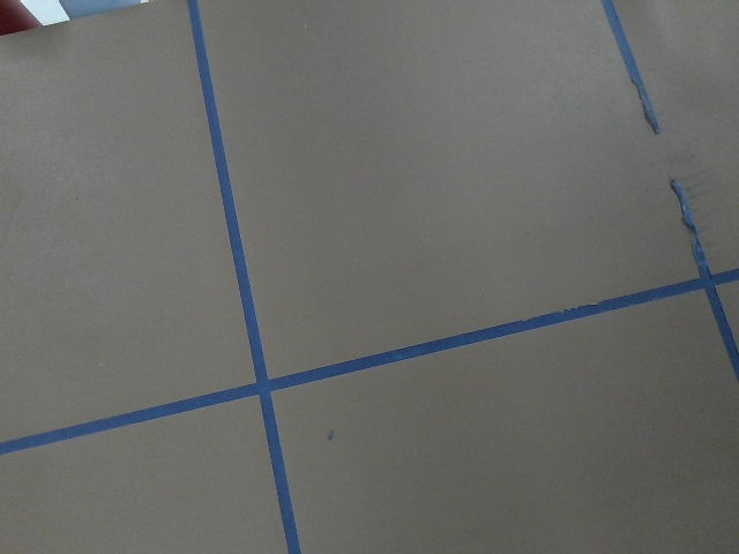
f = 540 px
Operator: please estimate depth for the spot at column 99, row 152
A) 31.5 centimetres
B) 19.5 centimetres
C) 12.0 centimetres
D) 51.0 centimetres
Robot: D)
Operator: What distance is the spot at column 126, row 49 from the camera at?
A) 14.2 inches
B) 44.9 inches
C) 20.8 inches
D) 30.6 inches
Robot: C)
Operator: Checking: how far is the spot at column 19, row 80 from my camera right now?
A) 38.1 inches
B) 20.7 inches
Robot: B)
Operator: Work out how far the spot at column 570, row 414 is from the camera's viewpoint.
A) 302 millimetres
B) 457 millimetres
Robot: B)
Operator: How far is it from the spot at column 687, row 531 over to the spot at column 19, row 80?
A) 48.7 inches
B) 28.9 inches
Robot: B)
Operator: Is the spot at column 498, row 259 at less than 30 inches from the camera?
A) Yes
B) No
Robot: A)
